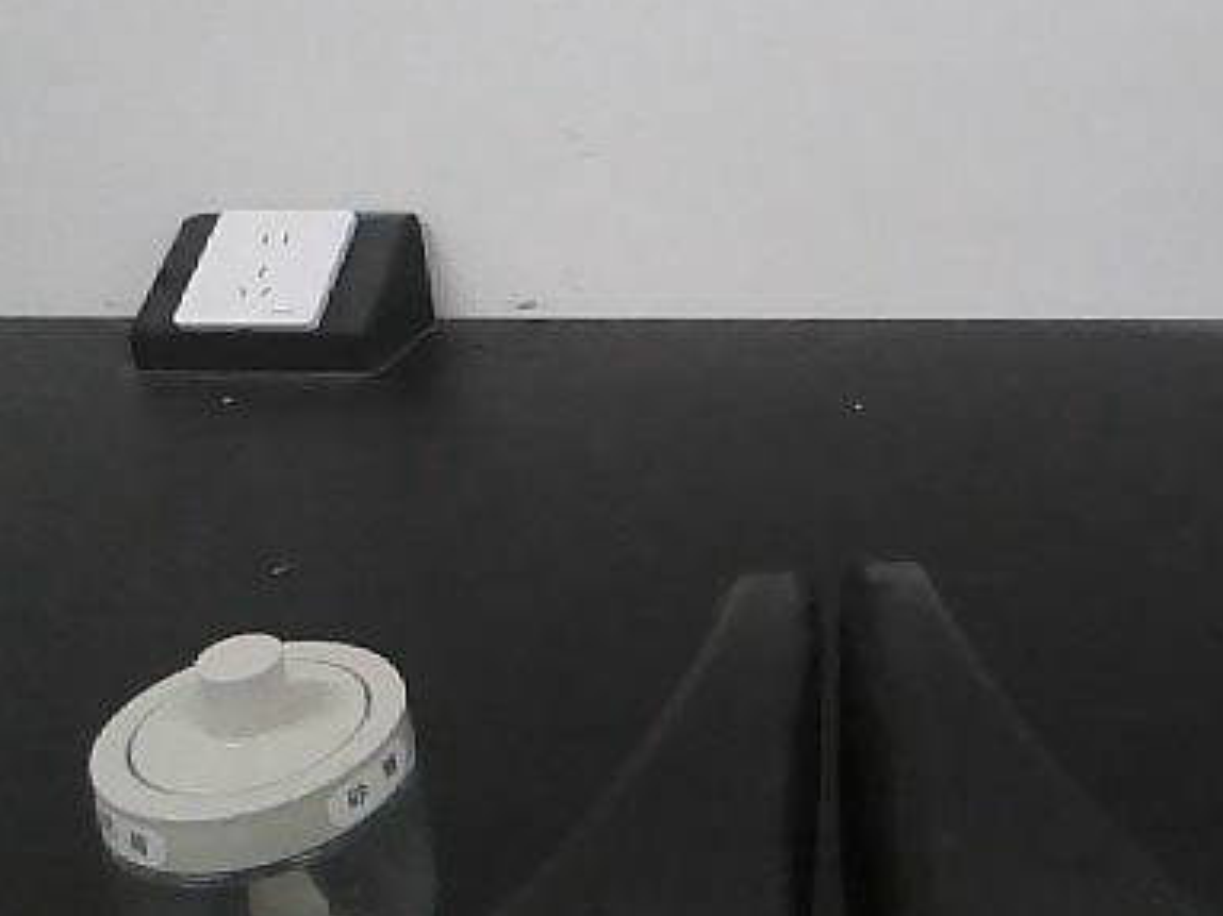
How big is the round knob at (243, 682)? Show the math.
True size ≈ 2.6 cm
Edge pixels: (238, 637), (249, 736)
Size in pixels = sqrt((249 - 238)^2 + (736 - 637)^2) = 100 px
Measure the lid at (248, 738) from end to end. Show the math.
True size ≈ 5.9 cm
Edge pixels: (230, 640), (271, 859)
Size in pixels = sqrt((271 - 230)^2 + (859 - 640)^2) = 223 px
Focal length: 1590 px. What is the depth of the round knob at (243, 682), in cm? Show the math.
Distance = focal length * true size / size in pixels = 1590 * 2.6 / 100 = 41.3 cm
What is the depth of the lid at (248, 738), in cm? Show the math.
Distance = focal length * true size / size in pixels = 1590 * 5.9 / 223 = 42.1 cm
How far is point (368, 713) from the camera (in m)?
0.432
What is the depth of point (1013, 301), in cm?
90.5
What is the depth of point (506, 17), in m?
0.899
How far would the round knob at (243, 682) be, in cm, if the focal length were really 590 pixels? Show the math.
Distance = focal length * true size / size in pixels = 590 * 2.6 / 100 = 15.3 cm
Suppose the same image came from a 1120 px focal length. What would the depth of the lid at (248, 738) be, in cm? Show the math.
Distance = focal length * true size / size in pixels = 1120 * 5.9 / 223 = 29.6 cm
